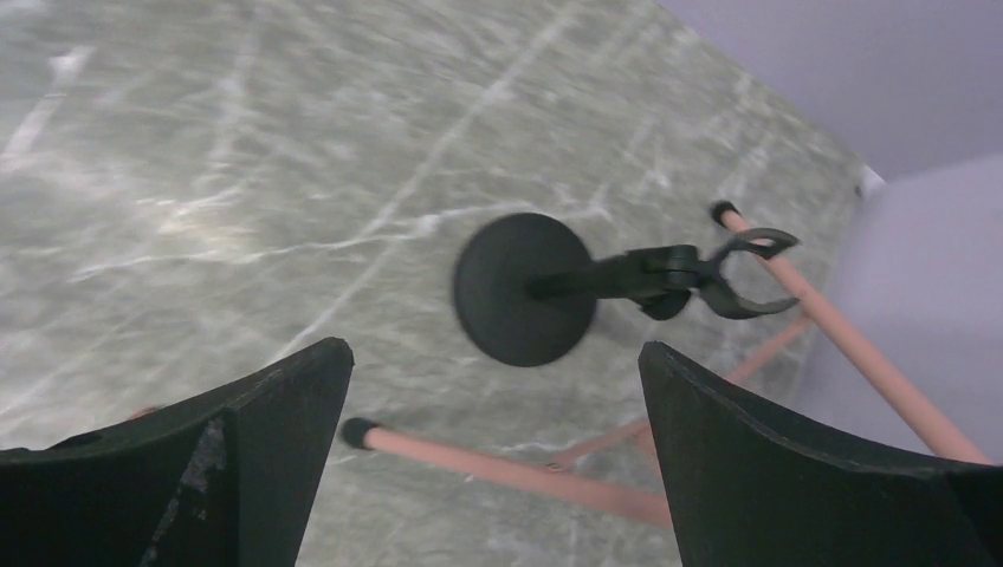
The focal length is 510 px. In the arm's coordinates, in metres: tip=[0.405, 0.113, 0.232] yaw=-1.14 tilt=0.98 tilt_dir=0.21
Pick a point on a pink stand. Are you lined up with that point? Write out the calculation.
Pink stand: at (548, 478)
Spot straight below the gripper: (406, 329)
Gap right in the image ~ 0.056 m
Gap up in the image ~ -0.071 m
Image right, in the arm's axes = (cos(yaw), sin(yaw)) = (cos(-1.14), sin(-1.14)) = (0.418, -0.909)
Image up, in the arm's axes = (-sin(yaw), cos(yaw)) = (0.909, 0.418)
Move = gap right * image right + gap up * image up = 0.056 * (0.418, -0.909) + (-0.071) * (0.909, 0.418) = (-0.041, -0.081) m
New position = tip + move = (0.405, 0.113) + (-0.041, -0.081) = (0.364, 0.032) m
Distance to move = sqrt((-0.041)**2 + (-0.081)**2) = 0.091 m
Lined up (within 0.02 m)? 0.091 >= 0.02, so no
